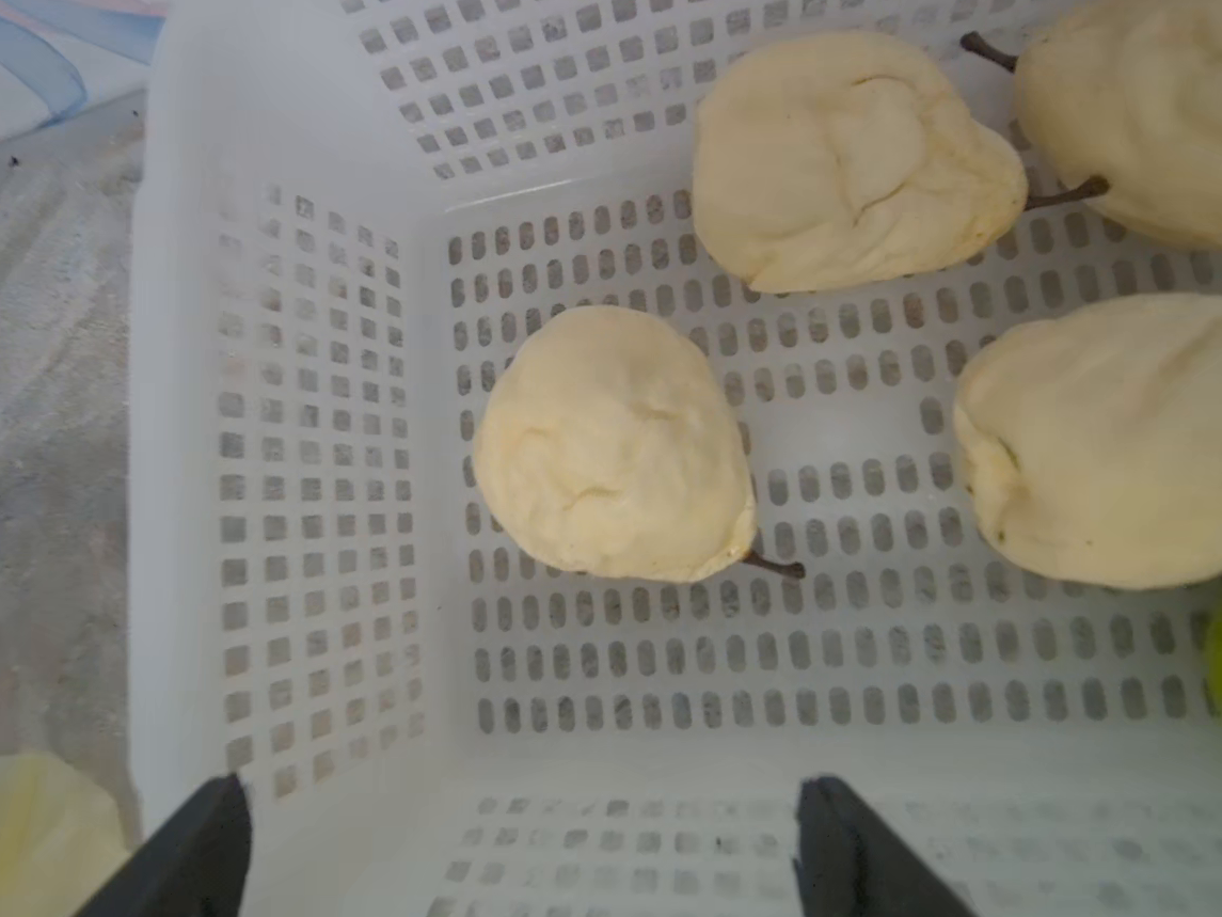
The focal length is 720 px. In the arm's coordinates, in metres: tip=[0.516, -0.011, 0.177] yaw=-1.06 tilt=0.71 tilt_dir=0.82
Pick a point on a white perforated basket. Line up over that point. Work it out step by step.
White perforated basket: pixel (306, 435)
Spot straight below the gripper: (653, 671)
Offset right in the image ≈ -0.096 m
Offset up in the image ≈ 0.066 m
Image right, in the arm's axes = (cos(yaw), sin(yaw)) = (cos(-1.06), sin(-1.06)) = (0.489, -0.872)
Image up, in the arm's axes = (-sin(yaw), cos(yaw)) = (0.872, 0.489)
Move = offset right × image right + offset up × image up = -0.096 × (0.489, -0.872) + 0.066 × (0.872, 0.489) = (0.011, 0.116) m
Goal = tip + move = (0.516, -0.011) + (0.011, 0.116) = (0.527, 0.105) m
Distance to move = √(0.011² + 0.116²) = 0.117 m
Lined up already (within 0.02 m)? 0.117 ≥ 0.02, so no
